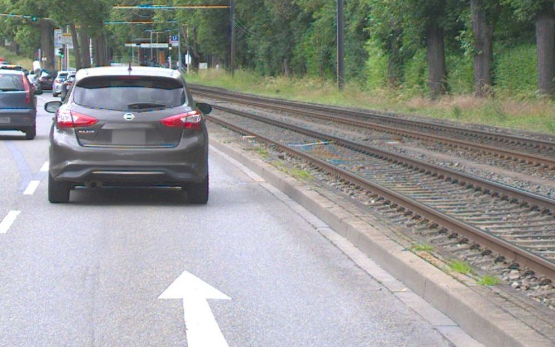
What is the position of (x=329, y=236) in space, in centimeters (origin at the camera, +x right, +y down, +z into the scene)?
(47, 56, 1987)

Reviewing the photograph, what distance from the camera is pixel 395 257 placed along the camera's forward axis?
16.9 meters

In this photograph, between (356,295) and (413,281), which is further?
(413,281)

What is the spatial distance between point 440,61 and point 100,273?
63.2m

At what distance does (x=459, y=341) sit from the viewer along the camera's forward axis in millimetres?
12451

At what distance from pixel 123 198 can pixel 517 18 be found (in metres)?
42.9

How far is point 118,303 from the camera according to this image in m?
14.3

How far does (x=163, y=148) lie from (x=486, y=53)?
4486cm

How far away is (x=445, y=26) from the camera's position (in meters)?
74.1

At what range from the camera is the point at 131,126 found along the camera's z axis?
2307 cm

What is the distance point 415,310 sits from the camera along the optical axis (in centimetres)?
1404

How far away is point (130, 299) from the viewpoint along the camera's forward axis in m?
14.6

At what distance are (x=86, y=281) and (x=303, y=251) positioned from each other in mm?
3098

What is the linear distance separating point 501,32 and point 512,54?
2.51 ft

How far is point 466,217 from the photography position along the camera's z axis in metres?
24.7

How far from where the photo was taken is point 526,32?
6814 centimetres

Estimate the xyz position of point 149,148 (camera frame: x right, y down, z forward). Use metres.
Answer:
(-1.35, -0.26, 23.03)

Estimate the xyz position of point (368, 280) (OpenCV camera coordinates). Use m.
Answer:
(0.66, 0.77, 16.01)

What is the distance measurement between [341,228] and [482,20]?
5306 cm
